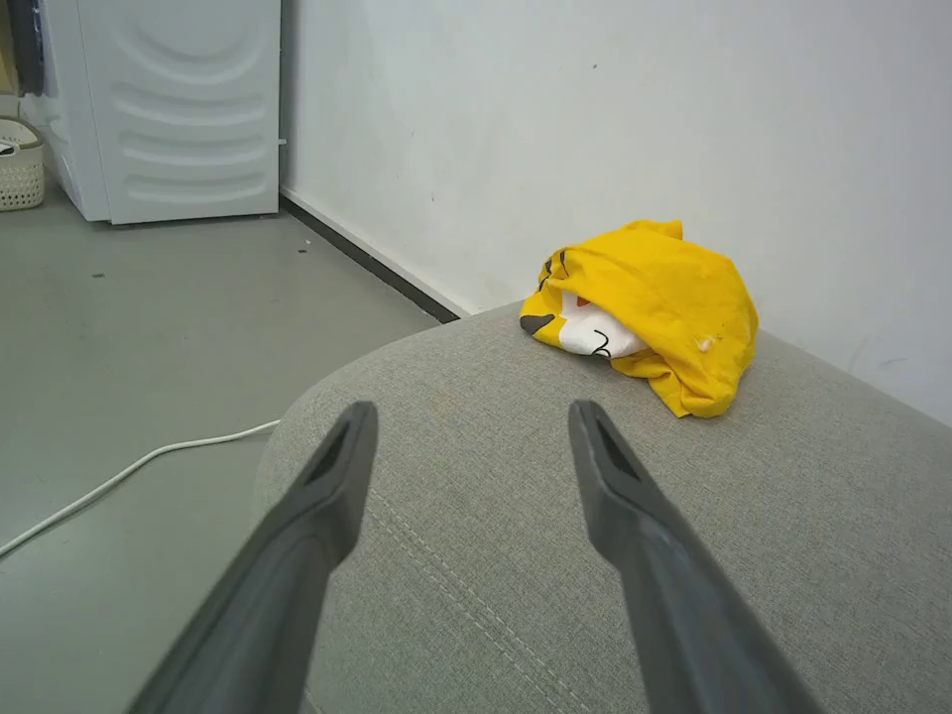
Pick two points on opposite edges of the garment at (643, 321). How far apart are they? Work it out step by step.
Physical span ≈ 11.6 cm
Edges: (617, 370), (687, 242)
Apparent span = √((687 - 617)² + (370 - 242)²) = 146 px
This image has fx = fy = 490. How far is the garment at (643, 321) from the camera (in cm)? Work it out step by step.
Depth = focal length · physical span / apparent span = 490 · 11.6 / 146 = 38.9 cm
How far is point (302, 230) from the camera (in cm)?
151.8
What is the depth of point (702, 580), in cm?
6.4
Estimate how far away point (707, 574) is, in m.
0.065
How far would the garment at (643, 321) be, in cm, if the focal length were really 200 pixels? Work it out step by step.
Depth = focal length · physical span / apparent span = 200 · 11.6 / 146 = 15.9 cm
